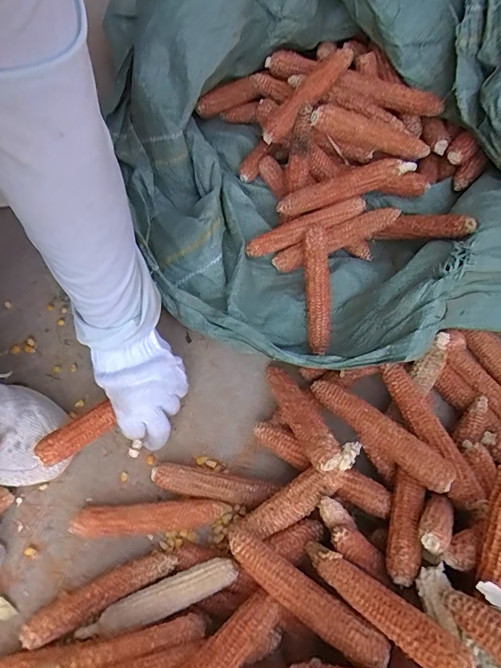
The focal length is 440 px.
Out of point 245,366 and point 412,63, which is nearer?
point 245,366

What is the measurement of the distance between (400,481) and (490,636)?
14.1 centimetres

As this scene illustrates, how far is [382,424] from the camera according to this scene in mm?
453

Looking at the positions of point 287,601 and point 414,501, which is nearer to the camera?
point 287,601

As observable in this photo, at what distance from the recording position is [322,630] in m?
0.36

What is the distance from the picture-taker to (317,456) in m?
0.42

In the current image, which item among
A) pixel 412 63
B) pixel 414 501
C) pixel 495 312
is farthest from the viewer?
pixel 412 63

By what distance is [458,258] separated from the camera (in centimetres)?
45.5

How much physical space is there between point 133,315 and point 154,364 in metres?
0.06

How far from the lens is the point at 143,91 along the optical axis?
1.764 feet

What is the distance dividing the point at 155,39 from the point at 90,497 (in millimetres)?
552

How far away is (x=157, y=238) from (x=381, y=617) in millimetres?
487

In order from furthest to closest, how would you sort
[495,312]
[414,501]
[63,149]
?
1. [495,312]
2. [414,501]
3. [63,149]

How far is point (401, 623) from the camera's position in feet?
1.10

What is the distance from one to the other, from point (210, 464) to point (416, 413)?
238mm

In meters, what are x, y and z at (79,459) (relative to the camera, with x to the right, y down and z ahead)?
(-0.201, 0.148, 0.512)

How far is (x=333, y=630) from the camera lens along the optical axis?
362 mm

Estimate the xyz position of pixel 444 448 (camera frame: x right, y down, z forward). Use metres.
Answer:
(0.195, 0.115, 0.437)

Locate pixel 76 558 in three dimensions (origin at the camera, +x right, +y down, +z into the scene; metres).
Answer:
(-0.189, 0.243, 0.472)

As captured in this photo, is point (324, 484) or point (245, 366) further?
point (245, 366)

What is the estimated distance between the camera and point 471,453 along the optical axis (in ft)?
1.53

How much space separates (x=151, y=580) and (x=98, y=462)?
14.3 centimetres

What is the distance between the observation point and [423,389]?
0.48 meters
